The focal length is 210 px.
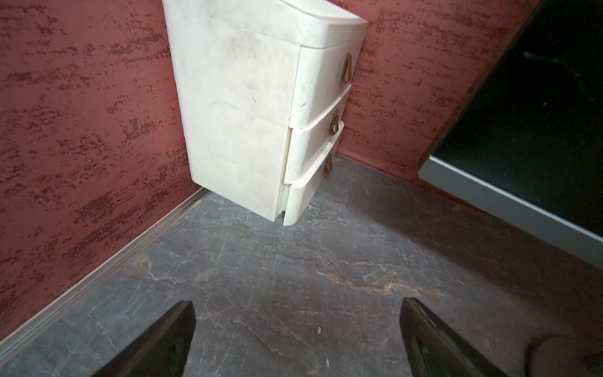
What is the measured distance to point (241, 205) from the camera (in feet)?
1.15

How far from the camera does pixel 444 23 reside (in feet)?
1.20

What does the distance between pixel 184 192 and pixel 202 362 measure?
272mm

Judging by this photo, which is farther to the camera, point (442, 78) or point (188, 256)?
point (442, 78)

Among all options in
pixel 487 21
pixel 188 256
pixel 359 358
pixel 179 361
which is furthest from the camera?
pixel 487 21

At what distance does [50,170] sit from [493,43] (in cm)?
61.8

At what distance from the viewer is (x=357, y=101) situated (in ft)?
1.58

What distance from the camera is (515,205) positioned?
0.11 meters

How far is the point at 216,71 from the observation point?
244 millimetres

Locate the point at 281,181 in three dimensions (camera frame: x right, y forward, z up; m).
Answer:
(-0.028, 0.291, 0.009)

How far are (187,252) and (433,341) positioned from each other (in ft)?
0.93

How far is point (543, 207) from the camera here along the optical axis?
109mm

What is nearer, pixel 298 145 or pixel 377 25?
pixel 298 145

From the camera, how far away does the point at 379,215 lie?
15.69 inches

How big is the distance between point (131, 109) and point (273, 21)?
0.20 m

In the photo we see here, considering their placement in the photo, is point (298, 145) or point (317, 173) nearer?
point (298, 145)

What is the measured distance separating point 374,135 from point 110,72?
0.47m

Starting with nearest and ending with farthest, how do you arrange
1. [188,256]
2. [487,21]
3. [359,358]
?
[359,358], [188,256], [487,21]

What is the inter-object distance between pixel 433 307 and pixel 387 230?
0.12 meters

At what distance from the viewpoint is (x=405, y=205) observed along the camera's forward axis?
17.07 inches

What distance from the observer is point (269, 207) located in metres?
0.33

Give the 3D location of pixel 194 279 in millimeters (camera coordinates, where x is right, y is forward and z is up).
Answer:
(-129, 255, -101)

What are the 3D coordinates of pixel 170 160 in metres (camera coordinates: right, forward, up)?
(-0.208, 0.335, 0.042)
